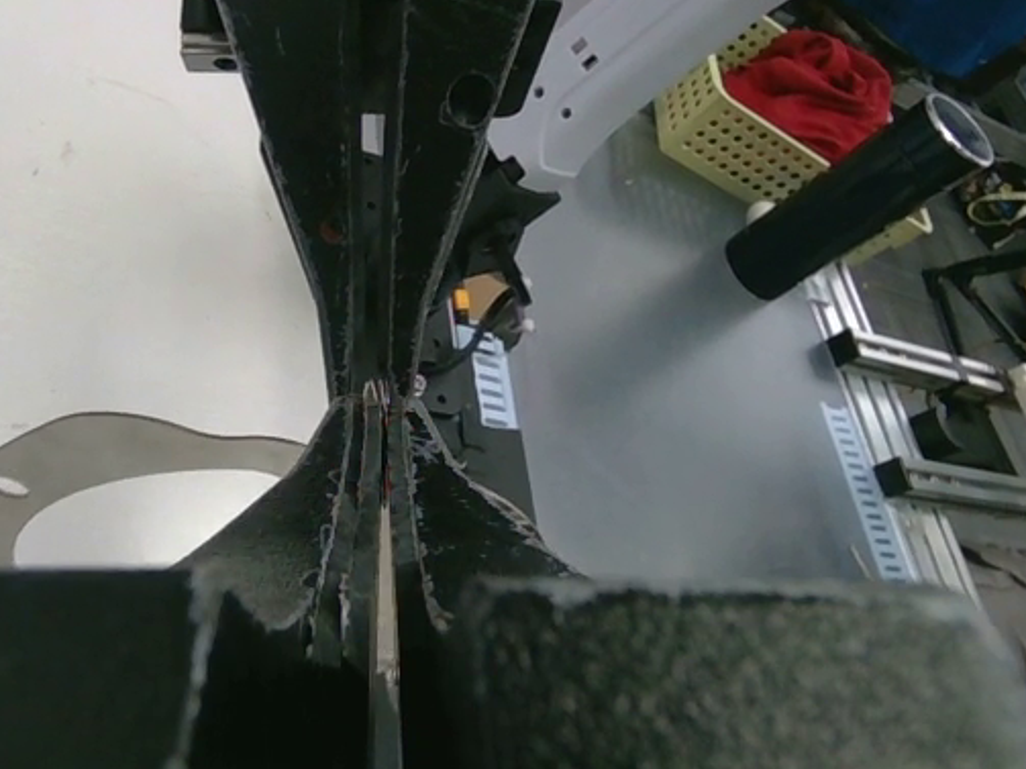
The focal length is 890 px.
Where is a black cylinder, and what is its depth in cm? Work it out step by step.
Pixel: (927, 147)
Edge pixels: (835, 165), (878, 234)
Span in the image = sqrt((878 - 835)**2 + (234 - 165)**2) = 81 px
Actual span ~ 6.6 cm
Distance = focal length * actual span / span in the image = 890 * 6.6 / 81 = 72.5 cm
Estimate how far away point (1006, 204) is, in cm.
305.7
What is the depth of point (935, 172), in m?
0.669
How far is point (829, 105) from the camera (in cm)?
87.3
